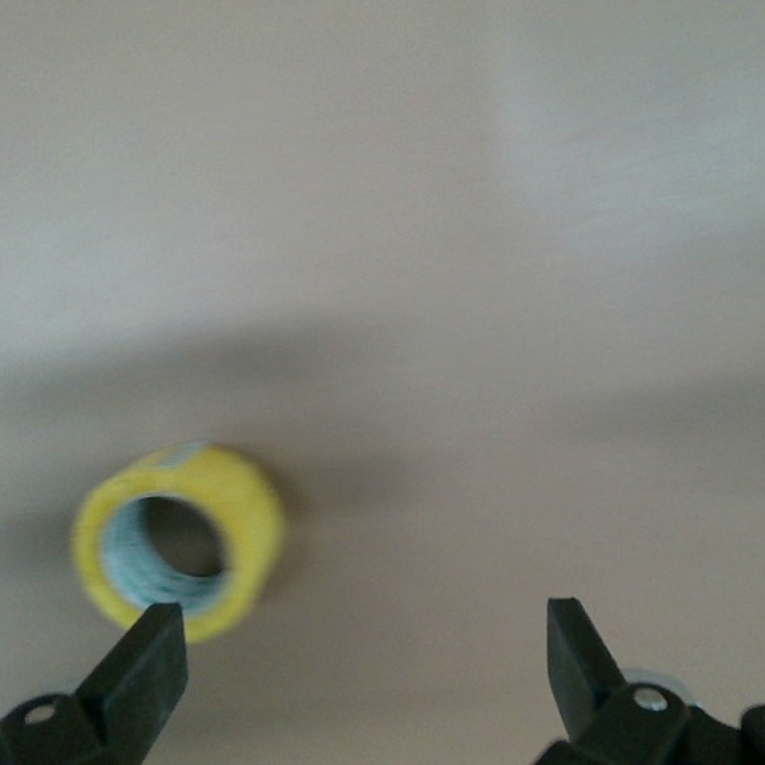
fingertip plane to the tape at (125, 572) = 0.16 m
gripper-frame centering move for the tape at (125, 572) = Left by 0.14 m, down by 0.06 m
